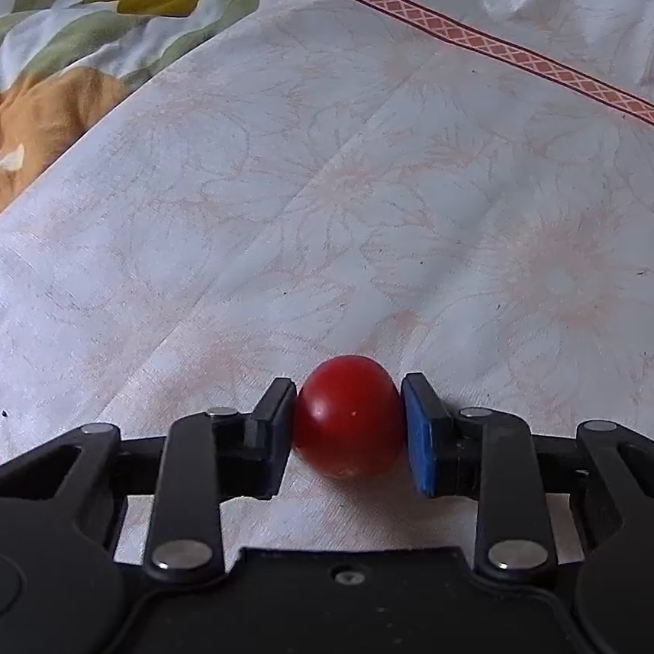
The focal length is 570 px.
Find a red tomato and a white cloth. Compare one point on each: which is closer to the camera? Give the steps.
Red tomato: pixel (348, 430), depth ≈ 12.9 cm
White cloth: pixel (551, 185), depth ≈ 21.3 cm
Comparison: 12.9 < 21.3
Answer: red tomato
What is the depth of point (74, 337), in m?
0.183
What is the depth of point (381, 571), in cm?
6.0
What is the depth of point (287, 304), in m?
0.186
